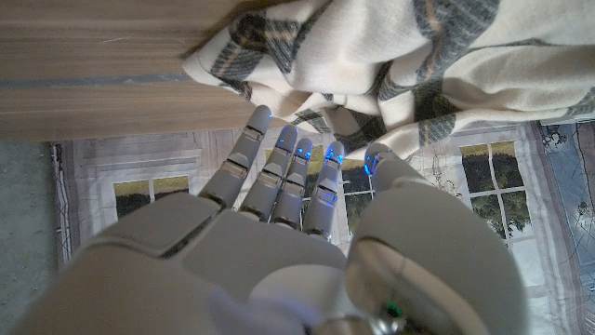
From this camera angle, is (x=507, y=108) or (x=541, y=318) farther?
(x=541, y=318)

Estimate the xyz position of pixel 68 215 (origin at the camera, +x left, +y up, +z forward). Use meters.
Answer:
(0.538, -0.087, 0.477)

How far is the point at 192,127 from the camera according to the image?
455 millimetres

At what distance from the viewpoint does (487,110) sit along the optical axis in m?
0.247

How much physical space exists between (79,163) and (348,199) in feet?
2.115

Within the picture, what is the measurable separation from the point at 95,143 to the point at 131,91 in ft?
1.078

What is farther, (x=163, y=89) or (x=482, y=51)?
(x=163, y=89)

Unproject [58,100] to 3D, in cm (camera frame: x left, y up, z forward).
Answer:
(33.4, 9.3, 28.4)

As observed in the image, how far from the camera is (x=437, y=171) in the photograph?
1.831ft

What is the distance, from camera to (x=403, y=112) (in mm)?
266

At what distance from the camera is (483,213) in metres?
0.555

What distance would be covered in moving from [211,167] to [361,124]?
0.364m

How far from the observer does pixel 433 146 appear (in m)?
0.564

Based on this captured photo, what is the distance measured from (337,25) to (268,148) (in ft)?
1.310

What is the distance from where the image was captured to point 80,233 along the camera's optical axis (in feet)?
1.569

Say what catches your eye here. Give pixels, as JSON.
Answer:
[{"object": "folds", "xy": [390, 65]}]

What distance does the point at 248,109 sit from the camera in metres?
0.378

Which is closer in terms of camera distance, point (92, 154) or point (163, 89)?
point (163, 89)
